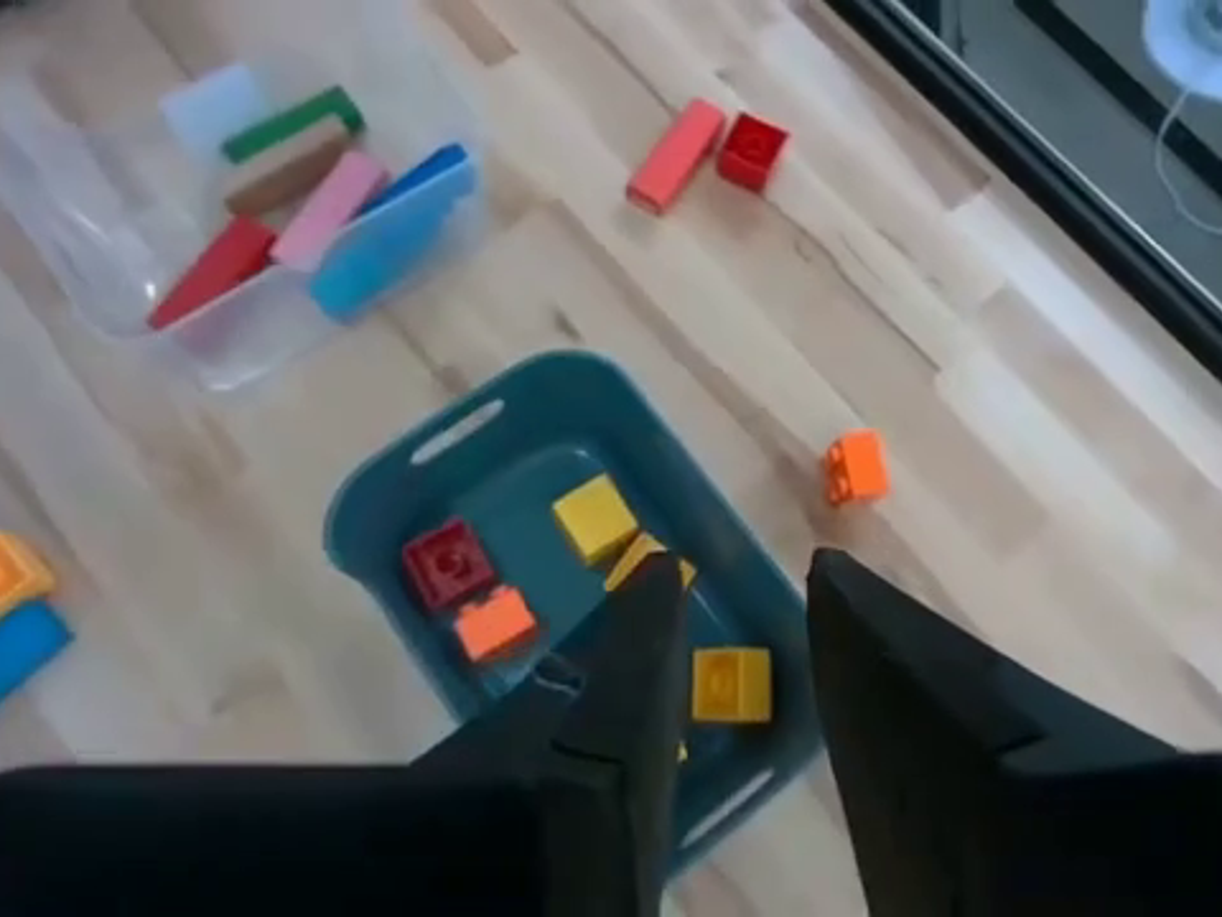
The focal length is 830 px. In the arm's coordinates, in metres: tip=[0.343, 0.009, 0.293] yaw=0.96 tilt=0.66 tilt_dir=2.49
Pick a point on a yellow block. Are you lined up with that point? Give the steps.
Yellow block: at (729, 671)
Going straight down, the gripper lands at: (679, 680)
Gap right in the picture ≈ 0.022 m
Gap up in the picture ≈ 0.003 m
Picture right, in the arm's axes = (cos(yaw), sin(yaw)) = (cos(0.96), sin(0.96)) = (0.574, 0.819)
Picture up, in the arm's axes = (-sin(yaw), cos(yaw)) = (-0.819, 0.574)
Move = gap right * picture right + gap up * picture up = 0.022 * (0.574, 0.819) + 0.003 * (-0.819, 0.574) = (0.010, 0.020) m
New position = tip + move = (0.343, 0.009) + (0.010, 0.020) = (0.353, 0.029) m
Length of the move = sqrt(0.010^2 + 0.020^2) = 0.022 m
Lined up (within 0.02 m)? 0.022 >= 0.02, so no
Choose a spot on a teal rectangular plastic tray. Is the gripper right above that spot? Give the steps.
Teal rectangular plastic tray: at (553, 424)
Going straight down, the gripper lands at: (679, 680)
Gap right in the picture ≈ -0.064 m
Gap up in the picture ≈ 0.121 m
Picture right, in the arm's axes = (cos(yaw), sin(yaw)) = (cos(0.96), sin(0.96)) = (0.574, 0.819)
Picture up, in the arm's axes = (-sin(yaw), cos(yaw)) = (-0.819, 0.574)
Move = gap right * picture right + gap up * picture up = -0.064 * (0.574, 0.819) + 0.121 * (-0.819, 0.574) = (-0.136, 0.017) m
New position = tip + move = (0.343, 0.009) + (-0.136, 0.017) = (0.207, 0.026) m
Length of the move = sqrt((-0.136)^2 + 0.017^2) = 0.137 m
Lined up (within 0.02 m)? 0.137 >= 0.02, so no
